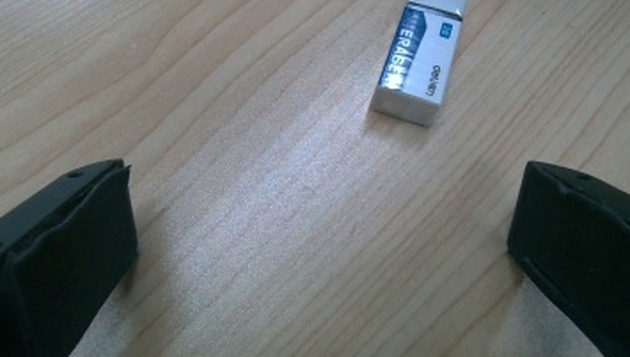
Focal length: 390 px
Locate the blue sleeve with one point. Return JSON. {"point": [417, 52]}
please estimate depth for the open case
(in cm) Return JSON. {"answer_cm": null}
